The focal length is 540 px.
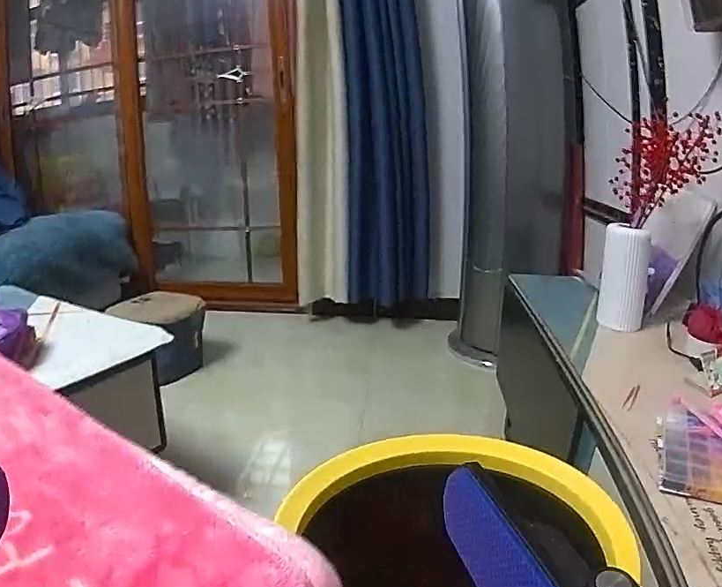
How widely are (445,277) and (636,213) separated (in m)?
1.300

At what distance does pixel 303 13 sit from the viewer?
6.191 ft

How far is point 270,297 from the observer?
2.432 meters

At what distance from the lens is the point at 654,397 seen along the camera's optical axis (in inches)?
28.20

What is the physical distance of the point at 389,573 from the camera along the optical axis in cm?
47.4

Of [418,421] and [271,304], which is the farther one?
[271,304]

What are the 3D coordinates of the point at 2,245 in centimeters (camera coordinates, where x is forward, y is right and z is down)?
(160.9, -125.4, -18.6)

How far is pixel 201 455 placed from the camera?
1.286m

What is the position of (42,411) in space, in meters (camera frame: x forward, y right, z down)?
(0.389, -0.263, 0.100)

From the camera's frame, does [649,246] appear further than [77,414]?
Yes

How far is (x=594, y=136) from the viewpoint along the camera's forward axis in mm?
1705

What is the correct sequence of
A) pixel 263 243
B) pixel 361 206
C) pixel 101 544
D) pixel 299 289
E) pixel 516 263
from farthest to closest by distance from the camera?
pixel 263 243, pixel 299 289, pixel 361 206, pixel 516 263, pixel 101 544

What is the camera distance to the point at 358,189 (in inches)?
80.29

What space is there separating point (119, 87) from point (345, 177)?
1.224 metres

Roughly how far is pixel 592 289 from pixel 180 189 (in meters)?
1.981

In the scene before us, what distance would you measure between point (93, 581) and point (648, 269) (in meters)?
1.037

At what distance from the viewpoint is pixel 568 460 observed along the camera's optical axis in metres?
0.780

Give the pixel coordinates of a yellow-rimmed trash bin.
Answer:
(461, 455)
